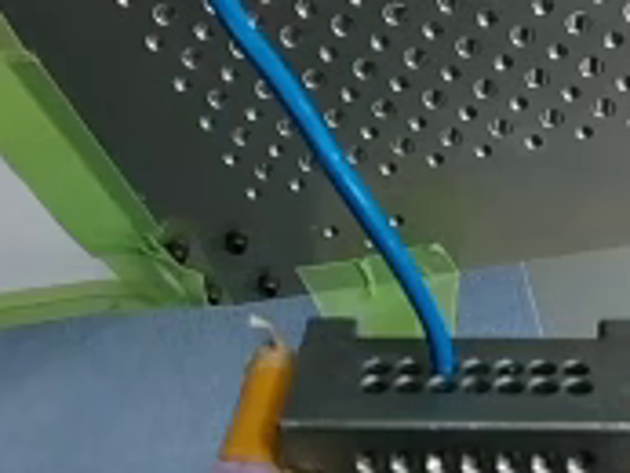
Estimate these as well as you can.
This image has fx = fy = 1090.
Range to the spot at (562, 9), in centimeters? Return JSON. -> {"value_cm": 36.5}
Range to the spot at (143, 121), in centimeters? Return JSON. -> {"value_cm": 44.1}
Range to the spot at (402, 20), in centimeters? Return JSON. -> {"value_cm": 38.3}
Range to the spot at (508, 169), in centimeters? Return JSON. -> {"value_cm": 42.6}
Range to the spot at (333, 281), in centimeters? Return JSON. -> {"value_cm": 49.7}
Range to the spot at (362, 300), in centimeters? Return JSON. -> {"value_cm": 50.4}
